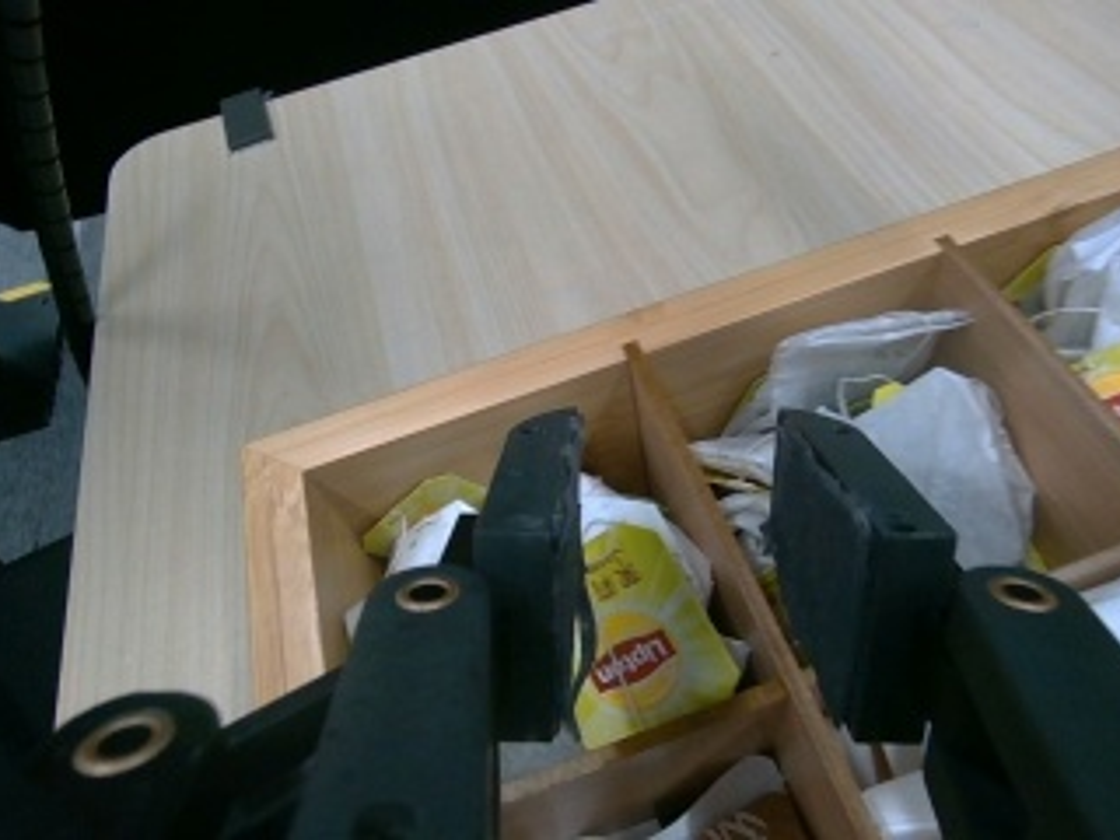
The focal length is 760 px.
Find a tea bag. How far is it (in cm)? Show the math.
Position in the image: (936, 428)
Edges: (906, 386), (1028, 549)
Span in the image = √((1028 − 906)² + (549 − 386)²) = 204 px
Real span ≈ 3.9 cm
Depth = focal length × real span / span in the image = 760 × 3.9 / 204 = 14.5 cm
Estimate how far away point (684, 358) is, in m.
0.15
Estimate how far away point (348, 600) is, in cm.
14.4
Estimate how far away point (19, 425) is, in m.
1.09
